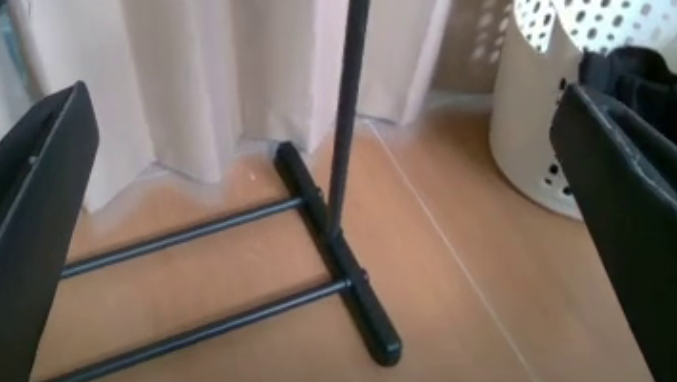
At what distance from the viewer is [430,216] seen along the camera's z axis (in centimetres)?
105.7

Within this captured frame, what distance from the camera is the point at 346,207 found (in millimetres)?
1054

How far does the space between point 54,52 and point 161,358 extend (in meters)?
0.43

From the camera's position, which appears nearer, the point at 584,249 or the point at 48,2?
the point at 48,2

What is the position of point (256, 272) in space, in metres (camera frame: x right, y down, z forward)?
(-0.127, 0.122, 0.958)

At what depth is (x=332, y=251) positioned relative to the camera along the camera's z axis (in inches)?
38.06

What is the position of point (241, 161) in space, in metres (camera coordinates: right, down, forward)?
(-0.175, -0.054, 1.100)

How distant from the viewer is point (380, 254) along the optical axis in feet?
3.28

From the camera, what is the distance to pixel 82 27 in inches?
29.23

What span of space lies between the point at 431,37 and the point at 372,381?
1.746 feet

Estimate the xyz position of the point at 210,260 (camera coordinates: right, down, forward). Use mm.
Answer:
(-199, 107, 963)

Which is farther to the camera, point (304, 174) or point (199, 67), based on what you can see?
point (304, 174)

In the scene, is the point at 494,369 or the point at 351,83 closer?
the point at 351,83

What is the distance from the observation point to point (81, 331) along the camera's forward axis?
0.87 m

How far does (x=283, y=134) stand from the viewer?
1069 millimetres

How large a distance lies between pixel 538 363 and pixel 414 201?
31.3 cm

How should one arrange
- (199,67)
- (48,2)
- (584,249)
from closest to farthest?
(48,2) < (199,67) < (584,249)

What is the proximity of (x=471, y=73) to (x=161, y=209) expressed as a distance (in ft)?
2.03

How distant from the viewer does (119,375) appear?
0.84 metres

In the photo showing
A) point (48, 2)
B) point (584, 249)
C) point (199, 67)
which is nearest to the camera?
point (48, 2)

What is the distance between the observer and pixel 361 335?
2.982ft

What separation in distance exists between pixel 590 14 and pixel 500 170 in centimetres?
32.5

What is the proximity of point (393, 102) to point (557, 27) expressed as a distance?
355 mm
